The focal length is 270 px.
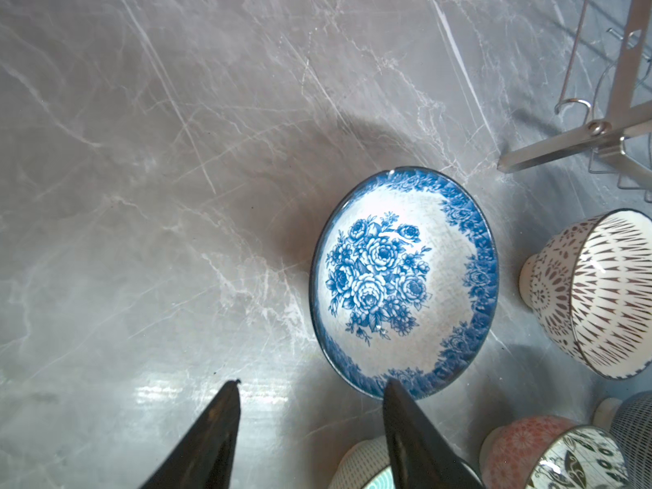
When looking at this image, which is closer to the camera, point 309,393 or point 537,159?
point 309,393

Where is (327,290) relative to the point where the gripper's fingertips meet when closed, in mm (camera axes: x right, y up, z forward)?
(5, 21, 83)

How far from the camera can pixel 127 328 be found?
153mm

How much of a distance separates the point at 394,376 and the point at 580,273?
0.689 feet

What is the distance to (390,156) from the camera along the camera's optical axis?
208mm

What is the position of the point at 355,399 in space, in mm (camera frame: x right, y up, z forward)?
(21, -105, 202)

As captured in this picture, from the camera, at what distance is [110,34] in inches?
5.76

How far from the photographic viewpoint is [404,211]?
179mm

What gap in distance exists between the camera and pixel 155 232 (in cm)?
15.6

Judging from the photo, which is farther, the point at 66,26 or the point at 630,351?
the point at 630,351

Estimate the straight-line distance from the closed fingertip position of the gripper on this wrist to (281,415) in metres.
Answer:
0.11

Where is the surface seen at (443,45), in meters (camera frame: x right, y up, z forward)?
(0.094, 0.150, 0.222)

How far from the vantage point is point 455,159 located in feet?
0.75

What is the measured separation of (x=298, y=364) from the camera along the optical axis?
0.613 feet

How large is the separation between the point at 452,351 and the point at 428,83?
0.19 m

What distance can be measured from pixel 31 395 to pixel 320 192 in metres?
0.19

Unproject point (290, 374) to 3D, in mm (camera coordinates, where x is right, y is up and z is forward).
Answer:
(-25, -82, 185)

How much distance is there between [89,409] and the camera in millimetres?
148

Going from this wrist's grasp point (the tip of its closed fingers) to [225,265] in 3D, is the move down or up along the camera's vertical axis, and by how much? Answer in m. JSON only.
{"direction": "up", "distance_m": 0.037}

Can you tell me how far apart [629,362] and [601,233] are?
0.303 ft

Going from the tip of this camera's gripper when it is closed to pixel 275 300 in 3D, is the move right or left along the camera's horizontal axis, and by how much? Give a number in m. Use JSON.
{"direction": "left", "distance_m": 0.030}

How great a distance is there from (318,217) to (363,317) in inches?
2.77

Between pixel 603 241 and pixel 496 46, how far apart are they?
178 millimetres

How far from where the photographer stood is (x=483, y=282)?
0.564 ft

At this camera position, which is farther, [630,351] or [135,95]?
[630,351]
